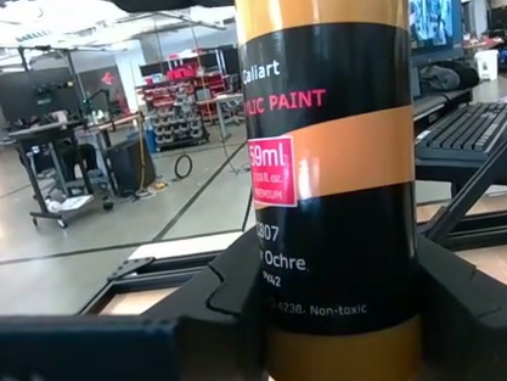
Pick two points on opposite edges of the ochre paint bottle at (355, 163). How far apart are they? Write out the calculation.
Physical size: about 3.1 cm
Edge pixels: (250, 169), (413, 160)
Size in the image = sqrt((413 - 250)^2 + (169 - 160)^2) = 163 px
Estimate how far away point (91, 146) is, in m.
4.30
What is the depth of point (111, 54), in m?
5.25
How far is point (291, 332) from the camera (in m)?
0.07
